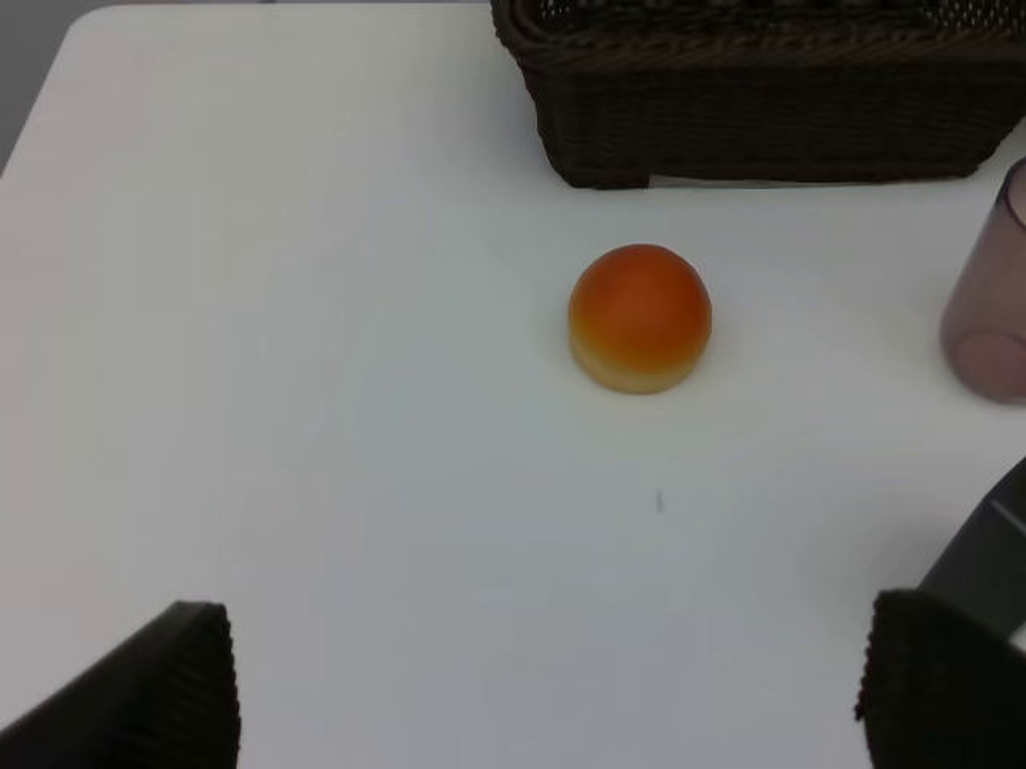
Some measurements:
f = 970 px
How wide do my fingers need to spread to hold the red-orange peach-like fruit?
[A] 0.03 m
[B] 0.06 m
=> B
I'd like the distance from the camera to the red-orange peach-like fruit.
[A] 0.89 m
[B] 1.89 m
[C] 0.42 m
[D] 3.99 m
=> C
